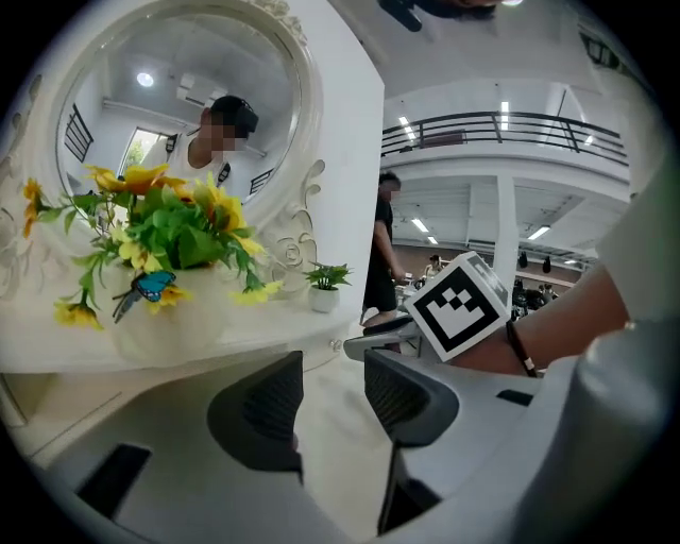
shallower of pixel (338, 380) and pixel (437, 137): Pixel (338, 380)
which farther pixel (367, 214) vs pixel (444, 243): Pixel (444, 243)
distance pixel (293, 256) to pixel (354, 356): 21 centimetres
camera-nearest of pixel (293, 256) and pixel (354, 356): Pixel (354, 356)
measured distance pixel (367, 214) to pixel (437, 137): 302 centimetres
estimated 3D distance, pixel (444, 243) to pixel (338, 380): 595 centimetres
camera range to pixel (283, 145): 27 centimetres
